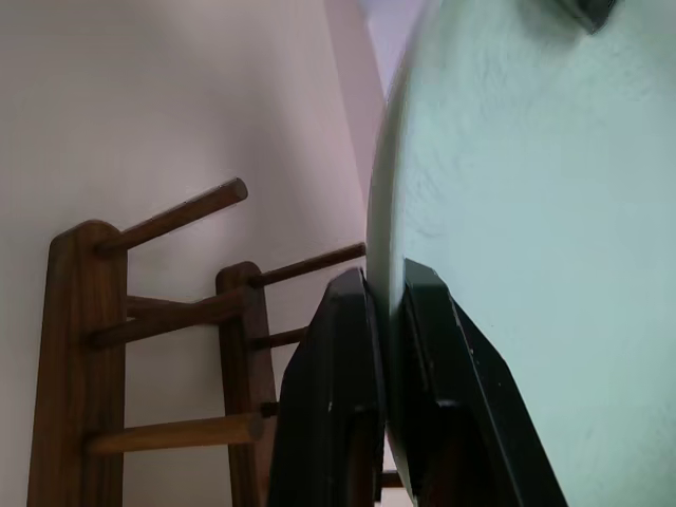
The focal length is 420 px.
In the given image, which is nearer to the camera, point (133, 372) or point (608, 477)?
point (608, 477)

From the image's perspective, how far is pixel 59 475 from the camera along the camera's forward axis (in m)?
0.141

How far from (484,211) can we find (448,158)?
21mm

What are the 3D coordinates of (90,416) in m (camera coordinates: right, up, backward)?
(-0.089, -0.061, -0.152)

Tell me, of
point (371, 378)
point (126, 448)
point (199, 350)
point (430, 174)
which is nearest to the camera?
point (371, 378)

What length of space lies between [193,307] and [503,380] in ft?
0.351

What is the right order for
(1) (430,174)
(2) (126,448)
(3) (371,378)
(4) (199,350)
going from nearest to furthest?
1. (3) (371,378)
2. (1) (430,174)
3. (2) (126,448)
4. (4) (199,350)

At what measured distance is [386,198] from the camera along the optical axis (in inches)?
2.92

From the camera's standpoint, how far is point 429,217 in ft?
0.334

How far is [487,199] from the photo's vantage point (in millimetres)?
117

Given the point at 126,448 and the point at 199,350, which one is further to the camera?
the point at 199,350

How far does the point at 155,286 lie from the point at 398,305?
0.540ft

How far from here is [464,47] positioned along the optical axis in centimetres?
10.3

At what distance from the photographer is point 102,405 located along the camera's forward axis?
0.512 ft

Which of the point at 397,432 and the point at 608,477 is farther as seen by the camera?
the point at 608,477

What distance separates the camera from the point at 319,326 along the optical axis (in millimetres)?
70

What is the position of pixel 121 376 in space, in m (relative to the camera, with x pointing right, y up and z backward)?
(-0.084, -0.050, -0.165)

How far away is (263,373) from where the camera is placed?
237 mm

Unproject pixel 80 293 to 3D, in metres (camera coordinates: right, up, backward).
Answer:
(-0.098, -0.016, -0.161)

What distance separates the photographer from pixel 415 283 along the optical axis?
0.075 m

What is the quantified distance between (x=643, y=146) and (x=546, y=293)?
0.077 m

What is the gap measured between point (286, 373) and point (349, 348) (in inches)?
0.42

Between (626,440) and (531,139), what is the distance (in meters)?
0.109
